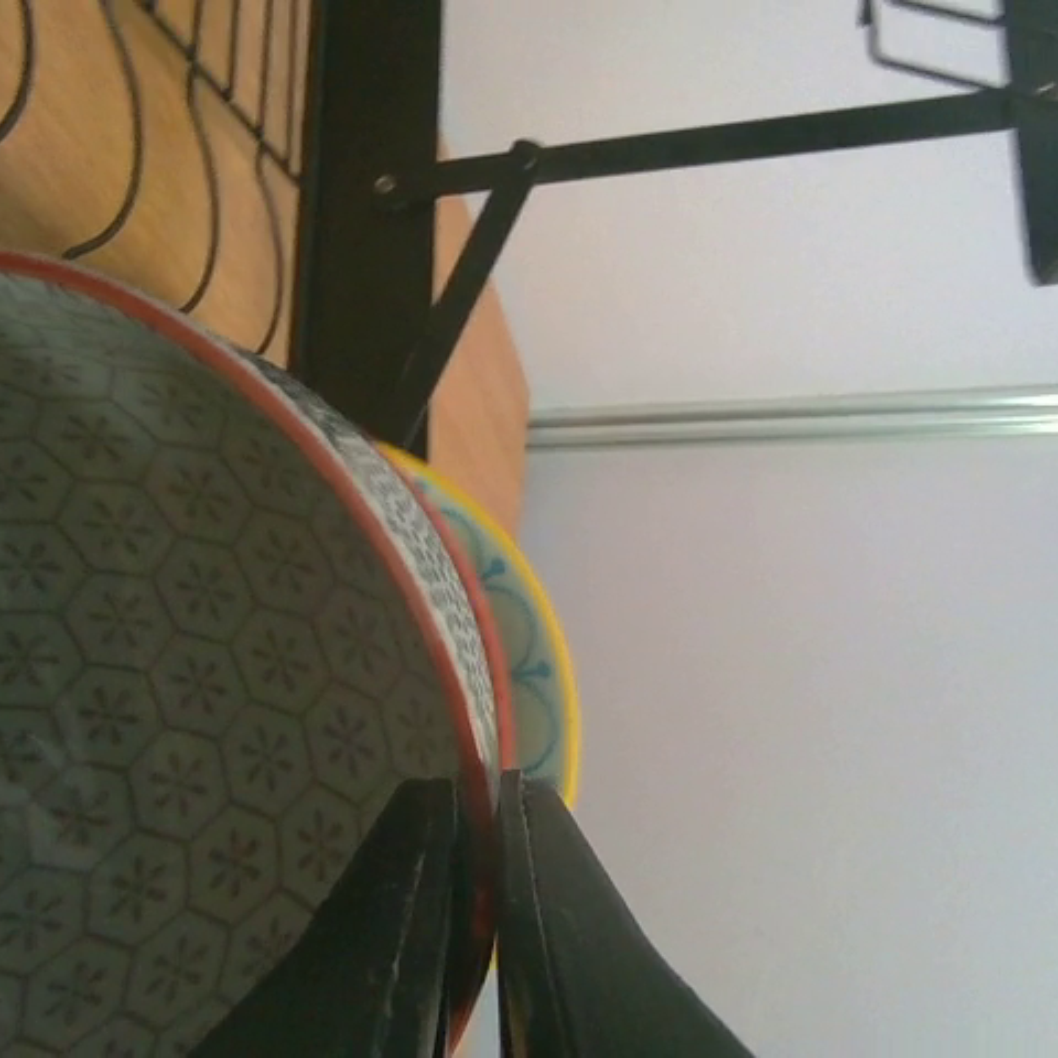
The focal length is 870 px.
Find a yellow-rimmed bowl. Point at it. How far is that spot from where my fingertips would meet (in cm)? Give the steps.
Where the fingertips would meet: at (475, 829), depth ≈ 9.5 cm
Yellow-rimmed bowl: at (532, 664), depth ≈ 16.1 cm
Ahead = object depth − fingertip depth = 16.1 − 9.5 = 6.6 cm
Right of the fingertips ≈ 1.1 cm
Down from the fingertips ≈ -0.8 cm
Total distance = √(ahead² + right² + down²) = √(6.6² + 1.1² + (-0.8)²) = 6.7 cm
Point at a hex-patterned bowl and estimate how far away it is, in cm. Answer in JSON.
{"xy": [38, 706], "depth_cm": 13.5}
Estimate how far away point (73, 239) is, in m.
0.184
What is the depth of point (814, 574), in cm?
67.5
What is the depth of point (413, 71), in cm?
28.1
